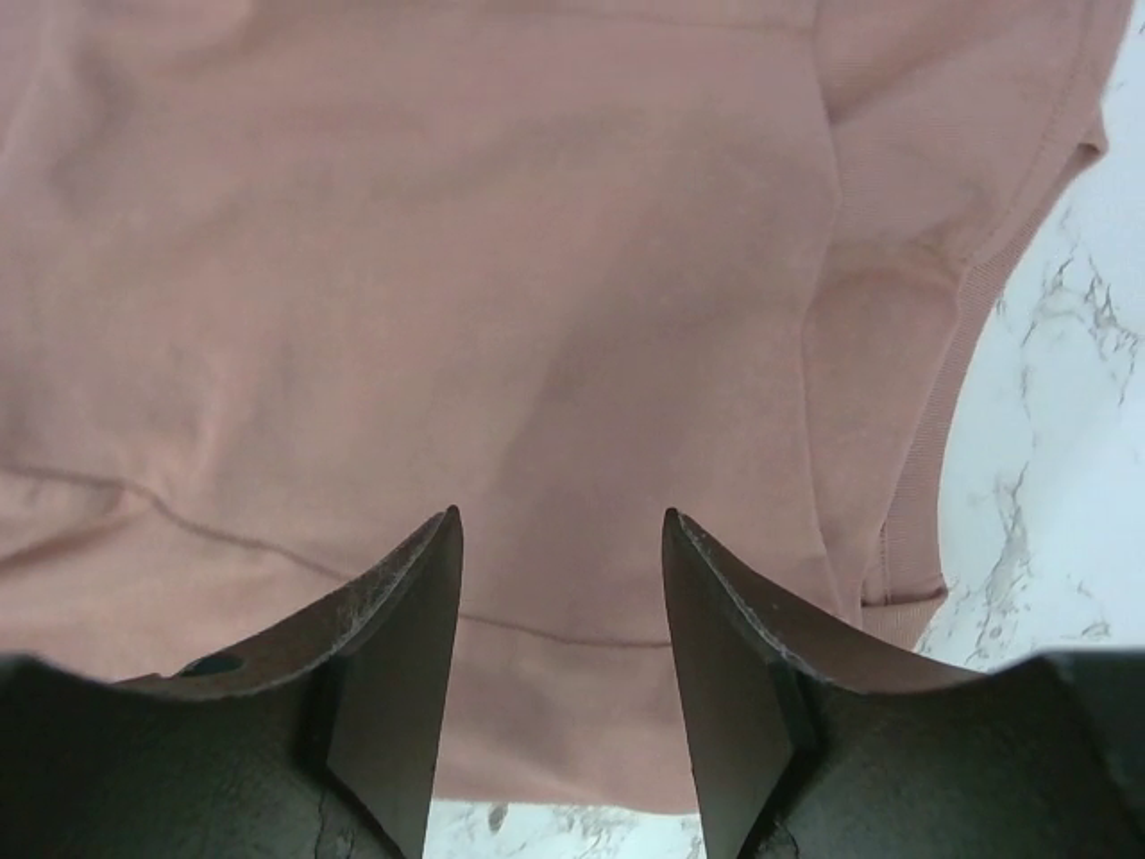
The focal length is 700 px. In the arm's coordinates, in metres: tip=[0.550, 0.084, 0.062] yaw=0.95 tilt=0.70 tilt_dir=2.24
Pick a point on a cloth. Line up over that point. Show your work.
Cloth: pixel (566, 269)
Going straight down, the gripper lands at: (521, 472)
Offset right in the image ≈ 0.012 m
Offset up in the image ≈ 0.055 m
Image right, in the arm's axes = (cos(yaw), sin(yaw)) = (cos(0.95), sin(0.95)) = (0.582, 0.813)
Image up, in the arm's axes = (-sin(yaw), cos(yaw)) = (-0.813, 0.582)
Move = offset right × image right + offset up × image up = 0.012 × (0.582, 0.813) + 0.055 × (-0.813, 0.582) = (-0.038, 0.042) m
New position = tip + move = (0.550, 0.084) + (-0.038, 0.042) = (0.512, 0.126) m
Distance to move = √((-0.038)² + 0.042²) = 0.057 m
Lined up to begin with (within 0.02 m)? 0.057 ≥ 0.02, so no
